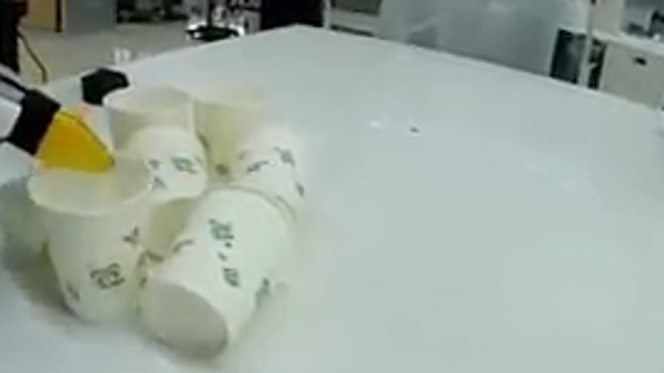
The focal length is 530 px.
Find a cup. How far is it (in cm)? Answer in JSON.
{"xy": [210, 284], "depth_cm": 25.5}
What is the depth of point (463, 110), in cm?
77.5
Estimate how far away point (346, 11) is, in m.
2.344
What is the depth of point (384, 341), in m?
0.298
